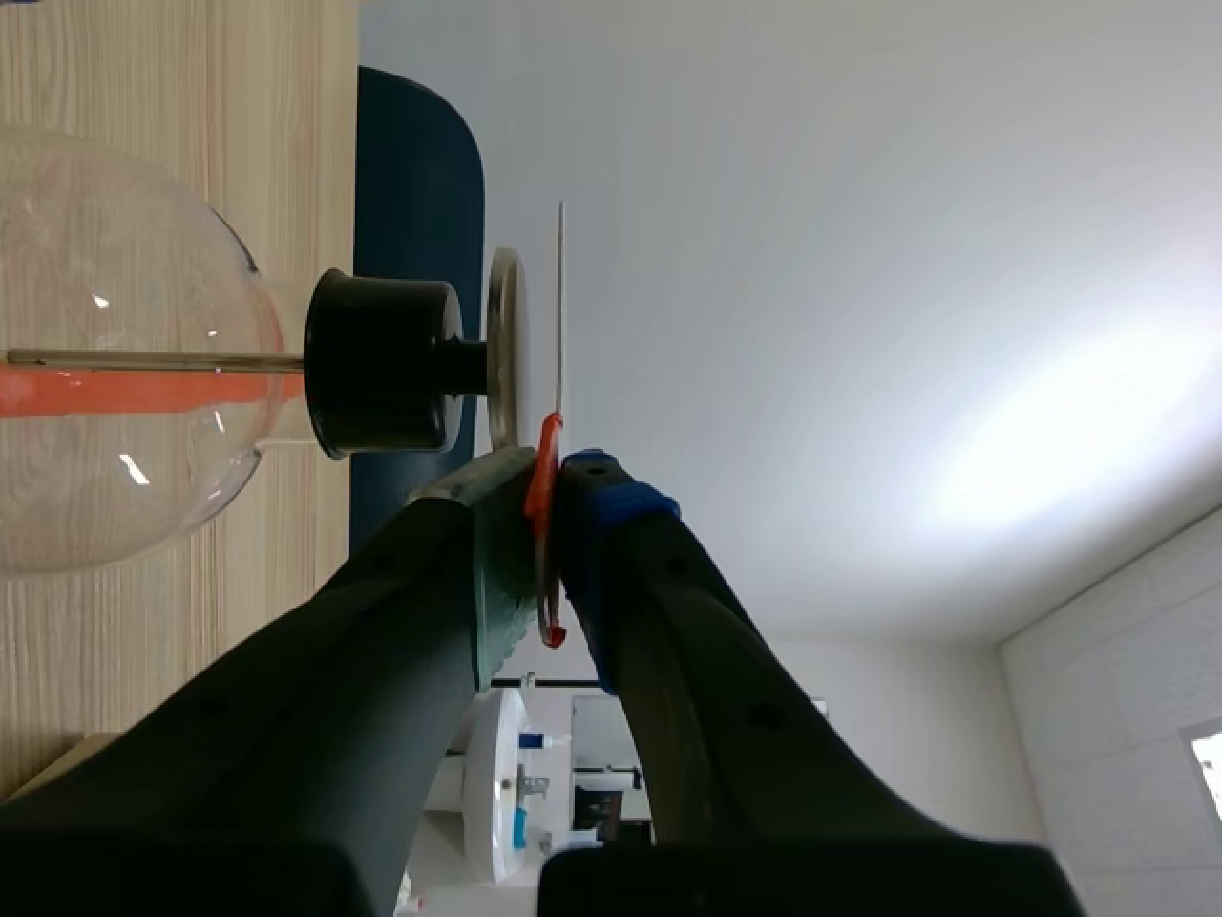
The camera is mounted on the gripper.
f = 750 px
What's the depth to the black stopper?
Approx. 145 mm
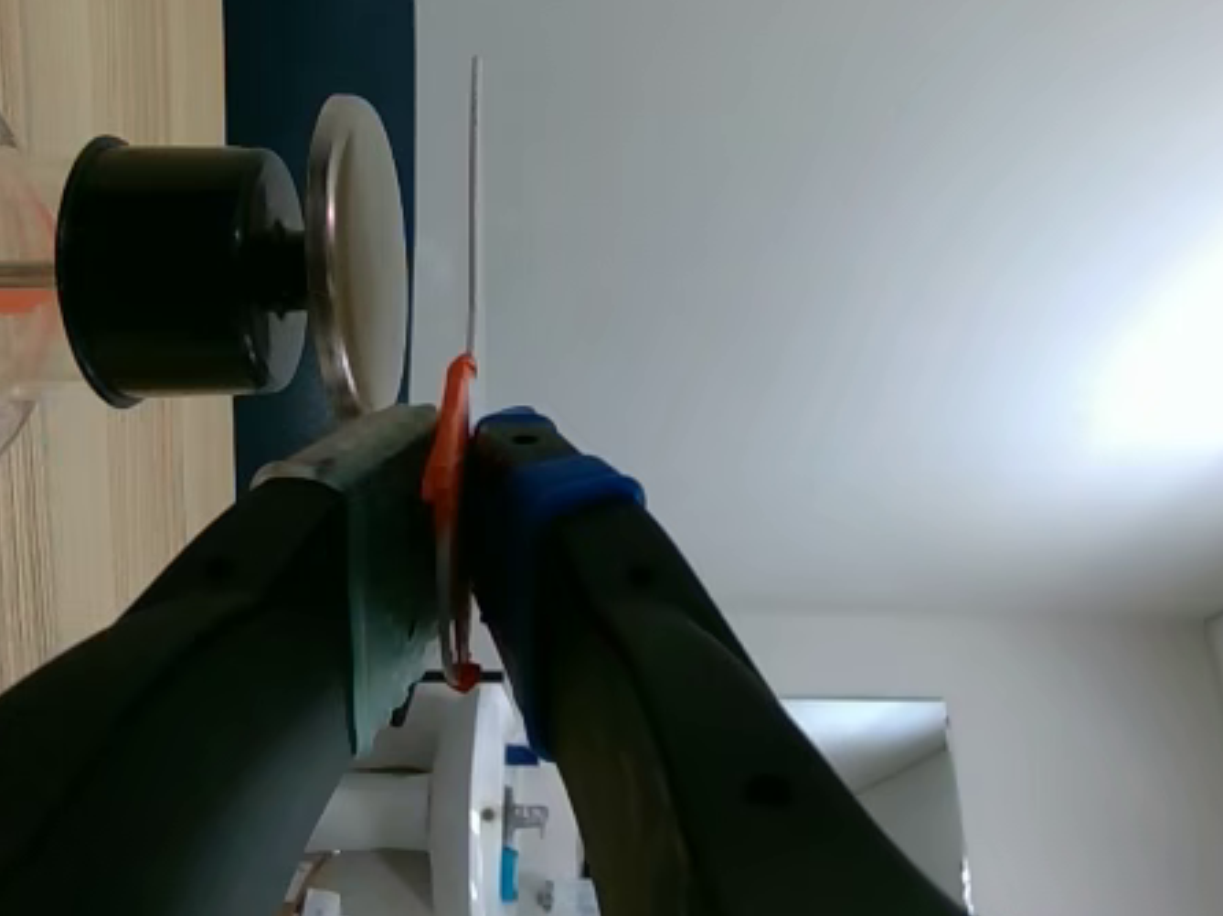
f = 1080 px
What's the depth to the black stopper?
Approx. 145 mm
